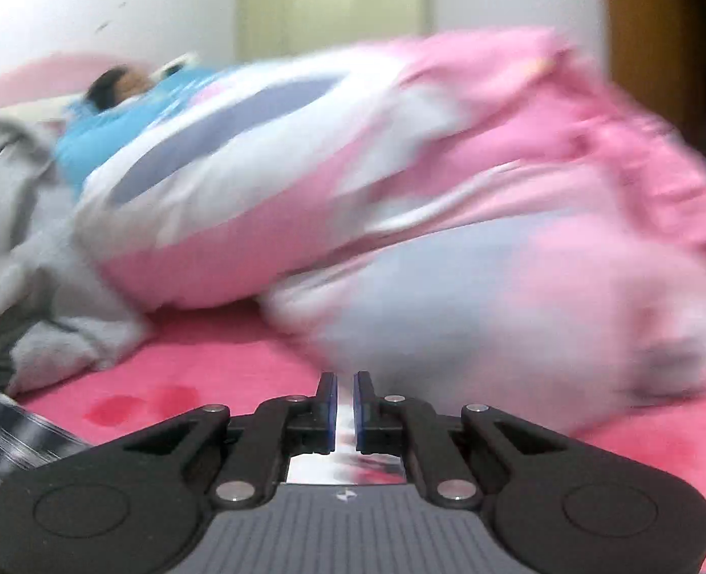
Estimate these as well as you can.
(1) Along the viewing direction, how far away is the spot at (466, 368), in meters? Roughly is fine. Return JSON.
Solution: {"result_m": 0.2}
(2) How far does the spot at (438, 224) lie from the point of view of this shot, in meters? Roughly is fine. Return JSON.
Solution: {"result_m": 0.3}
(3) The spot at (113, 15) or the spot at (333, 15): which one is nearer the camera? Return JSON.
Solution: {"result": "spot at (113, 15)"}
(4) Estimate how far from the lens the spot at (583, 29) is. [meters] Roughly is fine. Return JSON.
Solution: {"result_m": 1.4}
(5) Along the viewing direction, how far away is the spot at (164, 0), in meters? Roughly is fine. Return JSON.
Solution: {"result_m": 1.2}
